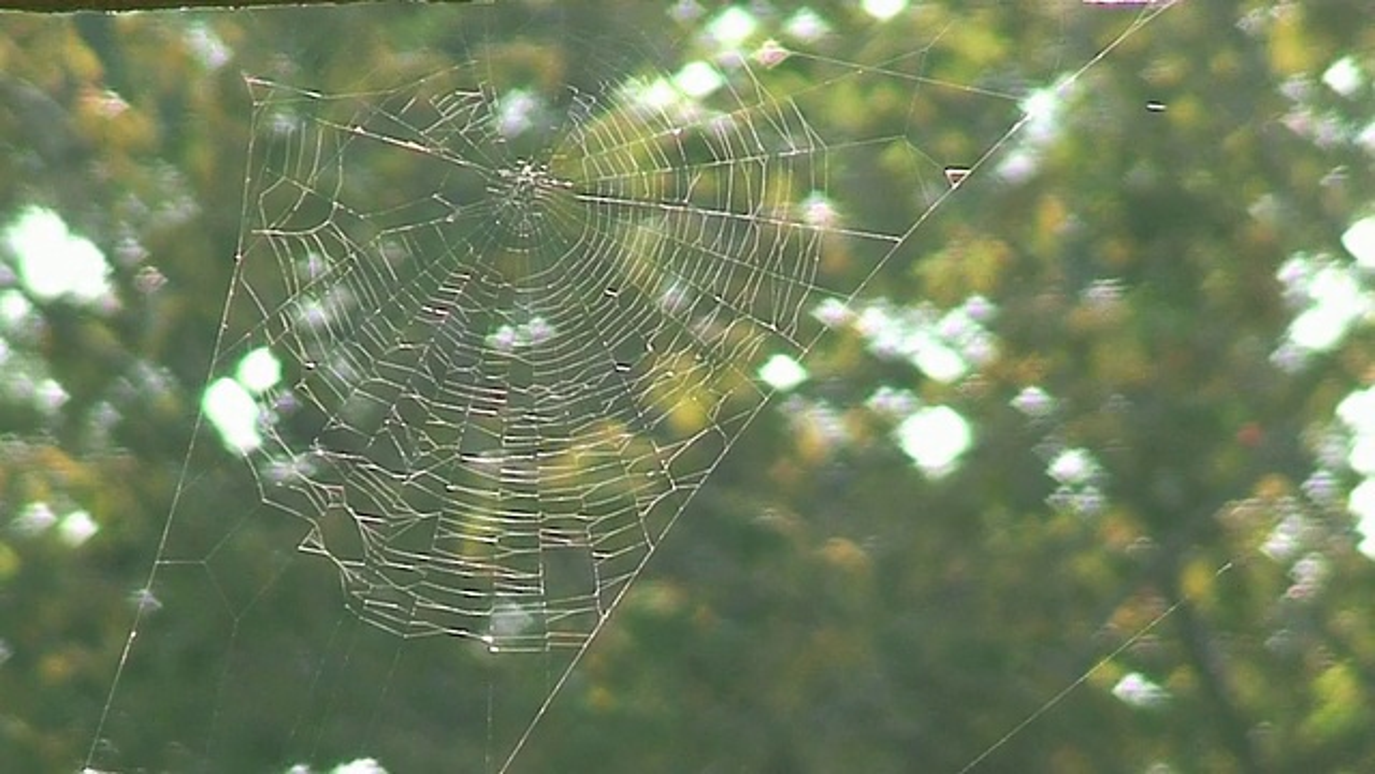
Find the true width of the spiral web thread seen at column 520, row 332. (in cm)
about 27.6 centimetres

